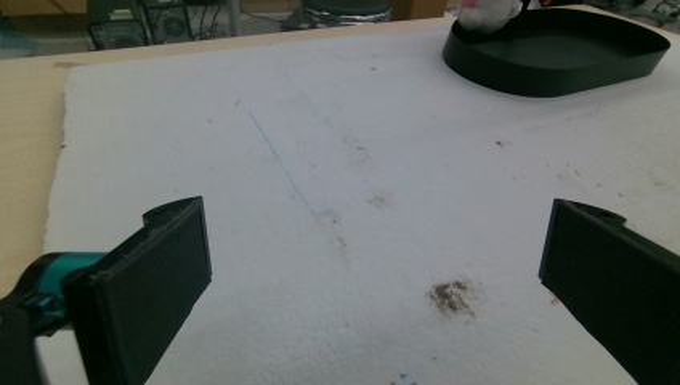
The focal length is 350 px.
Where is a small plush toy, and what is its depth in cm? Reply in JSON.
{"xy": [485, 20], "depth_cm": 40.5}
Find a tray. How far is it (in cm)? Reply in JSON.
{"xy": [563, 52], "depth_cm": 44.8}
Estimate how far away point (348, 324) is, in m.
0.160
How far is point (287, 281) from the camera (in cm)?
17.4
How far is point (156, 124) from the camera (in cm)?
26.3
